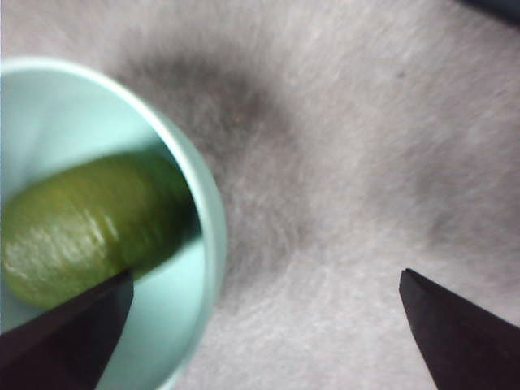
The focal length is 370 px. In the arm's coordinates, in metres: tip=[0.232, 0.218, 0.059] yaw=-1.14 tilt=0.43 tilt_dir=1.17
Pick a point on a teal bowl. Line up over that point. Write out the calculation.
Teal bowl: at (67, 115)
Where the gripper would land: (291, 260)
Gap right in the image ≈ -0.073 m
Gap up in the image ≈ 0.056 m
Image right, in the arm's axes = (cos(yaw), sin(yaw)) = (cos(-1.14), sin(-1.14)) = (0.418, -0.909)
Image up, in the arm's axes = (-sin(yaw), cos(yaw)) = (0.909, 0.418)
Move = gap right × image right + gap up × image up = -0.073 × (0.418, -0.909) + 0.056 × (0.909, 0.418) = (0.020, 0.090) m
Goal = tip + move = (0.232, 0.218) + (0.020, 0.090) = (0.252, 0.308) m
Length of the move = √(0.020² + 0.090²) = 0.092 m
Lined up before moving (within 0.02 m)? 0.092 ≥ 0.02, so no
